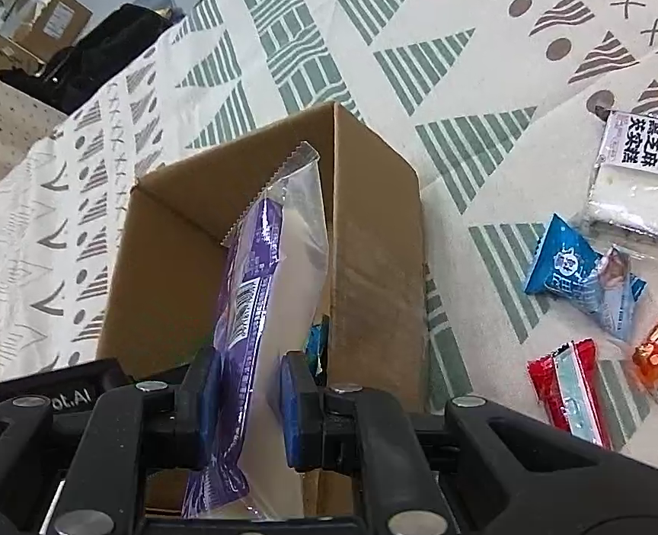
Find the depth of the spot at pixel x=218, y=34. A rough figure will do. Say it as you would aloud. Fifty-two centimetres
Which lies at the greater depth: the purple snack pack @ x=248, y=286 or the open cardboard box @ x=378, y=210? The open cardboard box
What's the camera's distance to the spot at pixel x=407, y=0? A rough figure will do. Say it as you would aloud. Thirty-nine centimetres
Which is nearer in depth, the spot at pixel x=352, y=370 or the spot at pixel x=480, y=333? The spot at pixel x=352, y=370
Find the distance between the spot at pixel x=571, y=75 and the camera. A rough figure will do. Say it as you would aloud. Thirty centimetres
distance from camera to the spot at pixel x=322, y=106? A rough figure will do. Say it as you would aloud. Twenty-six centimetres
